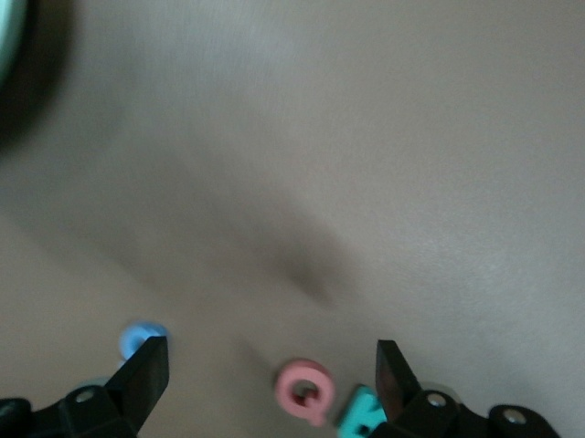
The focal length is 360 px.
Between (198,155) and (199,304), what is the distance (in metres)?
0.086

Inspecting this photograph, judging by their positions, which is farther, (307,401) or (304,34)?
(307,401)

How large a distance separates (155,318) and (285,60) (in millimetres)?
164

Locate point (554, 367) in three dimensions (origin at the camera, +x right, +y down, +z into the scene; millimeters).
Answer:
(146, 82, 199)

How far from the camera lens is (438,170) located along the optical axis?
0.187 metres

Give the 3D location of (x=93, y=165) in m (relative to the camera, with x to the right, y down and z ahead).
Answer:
(-0.114, -0.032, 0.199)

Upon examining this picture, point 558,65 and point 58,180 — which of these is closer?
point 558,65

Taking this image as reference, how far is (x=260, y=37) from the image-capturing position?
0.603 feet

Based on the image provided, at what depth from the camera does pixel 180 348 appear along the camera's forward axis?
0.212 meters

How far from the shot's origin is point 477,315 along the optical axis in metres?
0.197

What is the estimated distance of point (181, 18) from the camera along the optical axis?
0.185 metres

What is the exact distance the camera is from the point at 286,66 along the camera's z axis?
18.5 cm

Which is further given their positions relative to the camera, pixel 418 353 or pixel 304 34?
pixel 418 353

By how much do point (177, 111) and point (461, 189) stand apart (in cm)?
15.8

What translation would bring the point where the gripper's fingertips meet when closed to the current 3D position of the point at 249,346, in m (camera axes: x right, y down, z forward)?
(-0.017, 0.011, 0.045)

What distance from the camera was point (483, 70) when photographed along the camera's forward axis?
0.587 feet

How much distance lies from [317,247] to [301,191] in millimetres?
33

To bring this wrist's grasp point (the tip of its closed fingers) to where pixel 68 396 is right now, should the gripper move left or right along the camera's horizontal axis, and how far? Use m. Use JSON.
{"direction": "left", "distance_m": 0.057}

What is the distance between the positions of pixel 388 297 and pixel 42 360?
21.5 cm

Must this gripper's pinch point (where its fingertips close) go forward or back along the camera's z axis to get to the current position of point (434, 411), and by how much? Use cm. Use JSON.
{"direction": "back", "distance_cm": 6.5}

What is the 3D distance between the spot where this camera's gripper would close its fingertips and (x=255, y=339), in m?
0.046

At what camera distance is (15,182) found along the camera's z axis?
20.3 cm

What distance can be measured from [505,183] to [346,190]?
8.4 cm

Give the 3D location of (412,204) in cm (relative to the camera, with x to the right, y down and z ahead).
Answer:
(6.3, -1.0, 19.1)

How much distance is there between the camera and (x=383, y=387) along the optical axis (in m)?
0.136
